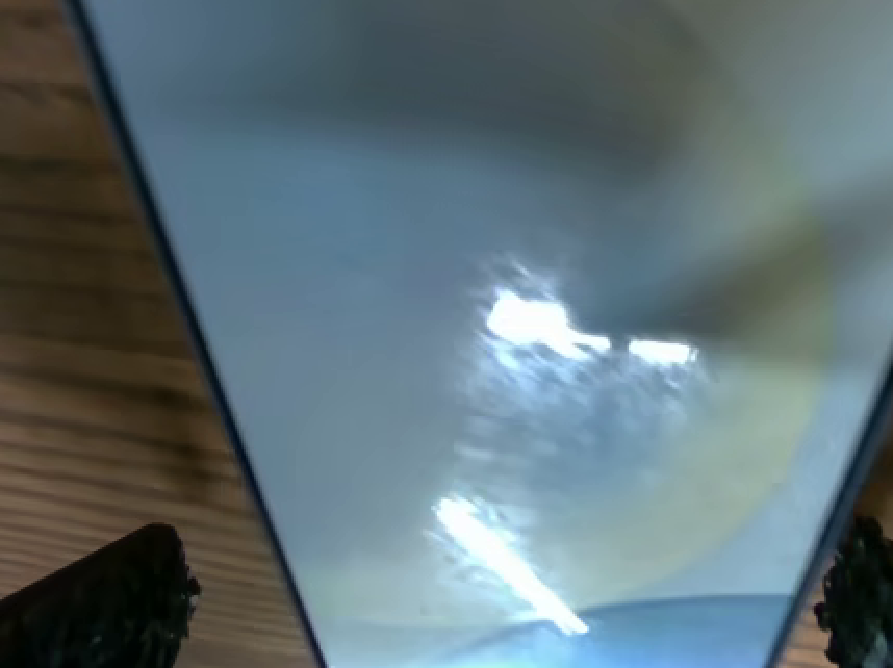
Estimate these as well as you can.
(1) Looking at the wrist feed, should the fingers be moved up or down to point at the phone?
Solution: Up.
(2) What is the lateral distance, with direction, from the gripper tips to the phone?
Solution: Right: 4 millimetres.
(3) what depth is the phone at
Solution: 63 millimetres.
